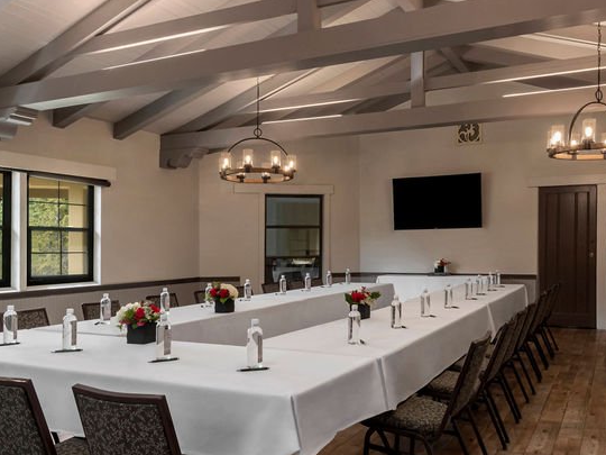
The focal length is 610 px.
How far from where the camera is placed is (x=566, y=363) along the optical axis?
636 centimetres

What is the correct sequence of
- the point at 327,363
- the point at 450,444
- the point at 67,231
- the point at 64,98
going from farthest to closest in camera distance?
1. the point at 67,231
2. the point at 64,98
3. the point at 450,444
4. the point at 327,363

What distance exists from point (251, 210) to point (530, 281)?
4.52 metres

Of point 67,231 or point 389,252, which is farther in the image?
point 389,252

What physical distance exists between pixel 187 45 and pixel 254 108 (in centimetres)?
231

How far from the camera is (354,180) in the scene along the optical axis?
34.6 ft

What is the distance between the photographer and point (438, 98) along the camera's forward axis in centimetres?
982

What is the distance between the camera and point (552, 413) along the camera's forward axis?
4466 mm

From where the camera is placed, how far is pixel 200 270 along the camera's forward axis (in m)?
9.73

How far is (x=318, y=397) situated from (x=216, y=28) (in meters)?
4.46

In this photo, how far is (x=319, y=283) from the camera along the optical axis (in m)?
10.2

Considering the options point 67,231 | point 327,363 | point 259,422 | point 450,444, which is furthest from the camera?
point 67,231

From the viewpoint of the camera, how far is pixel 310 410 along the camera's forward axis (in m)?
2.34

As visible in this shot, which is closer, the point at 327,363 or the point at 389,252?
the point at 327,363

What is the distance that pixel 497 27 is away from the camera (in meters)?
3.93

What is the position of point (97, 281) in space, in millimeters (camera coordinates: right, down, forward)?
(-2611, 698, 7875)

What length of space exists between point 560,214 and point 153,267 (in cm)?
615

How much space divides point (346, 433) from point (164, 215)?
18.7 ft

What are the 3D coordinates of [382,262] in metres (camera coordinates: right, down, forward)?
(1.37, 0.61, 10.35)

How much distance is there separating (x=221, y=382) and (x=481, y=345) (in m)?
1.26

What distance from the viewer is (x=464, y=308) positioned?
197 inches

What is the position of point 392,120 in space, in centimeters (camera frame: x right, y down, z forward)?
(110, -129, 744)

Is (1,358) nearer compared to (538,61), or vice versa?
(1,358)
